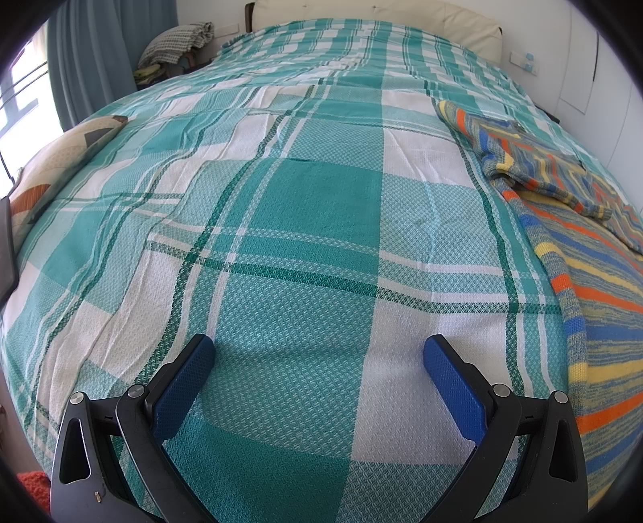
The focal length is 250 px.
How much further from the lens than the spot at pixel (300, 478) is the spot at pixel (292, 66) (m)? Number only.
0.439
How far into the scene is the spot at pixel (119, 198), counting from the camera (m)? Number only.
0.157
Looking at this photo, is the spot at pixel (314, 265) farther from the camera than the spot at pixel (193, 107)?
Nope.
Range to the spot at pixel (519, 254) (m)? Number only.
0.111
What is the true 3D distance from the spot at pixel (193, 107) to the spot at pixel (300, 478) (m)? Number only.
0.407
